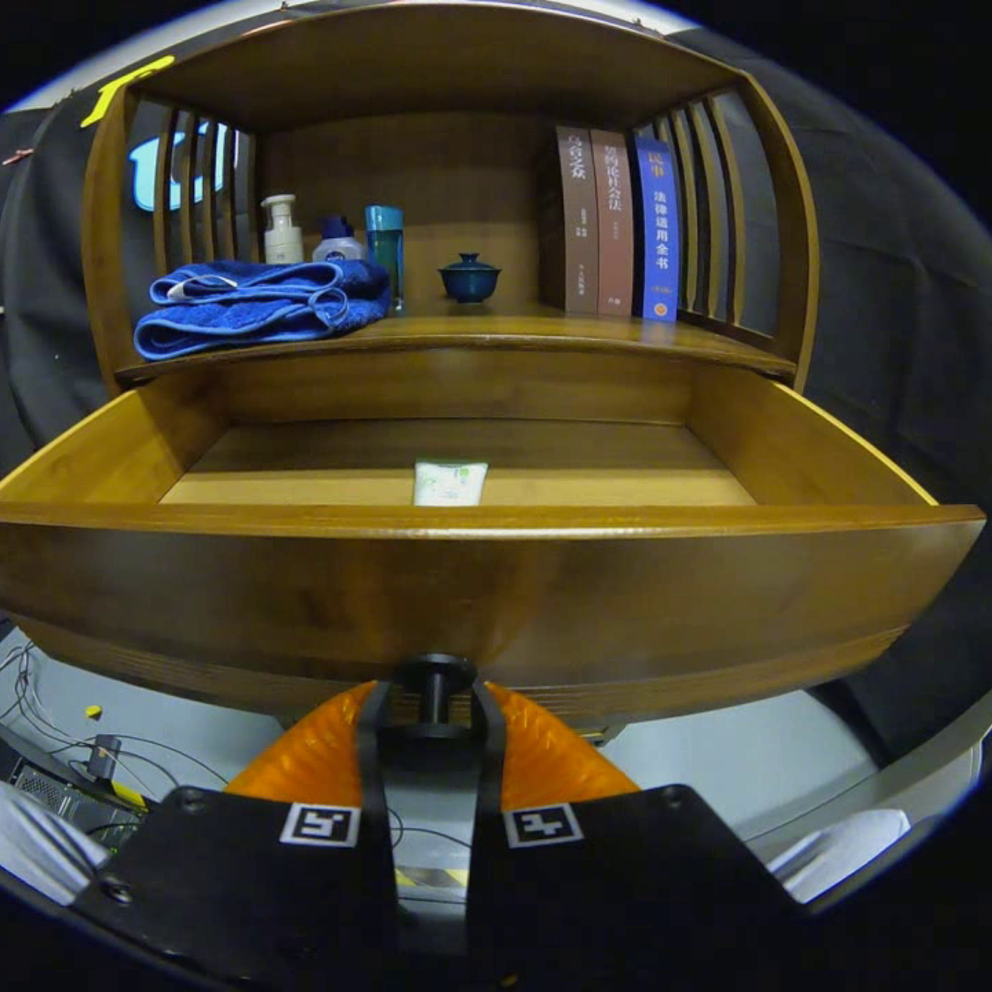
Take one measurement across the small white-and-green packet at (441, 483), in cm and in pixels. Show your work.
Physical span ≈ 4.7 cm
Edge pixels: (414, 483), (484, 483)
Span in pixels = 484 − 414 = 70 px
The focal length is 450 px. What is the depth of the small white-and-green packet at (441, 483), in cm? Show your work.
Depth = focal length × physical span / span in pixels = 450 × 4.7 / 70 = 30.2 cm
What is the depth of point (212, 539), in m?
0.118
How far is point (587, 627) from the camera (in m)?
0.133
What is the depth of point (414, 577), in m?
0.123
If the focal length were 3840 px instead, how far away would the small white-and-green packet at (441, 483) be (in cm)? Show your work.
Depth = focal length × physical span / span in pixels = 3840 × 4.7 / 70 = 257.8 cm
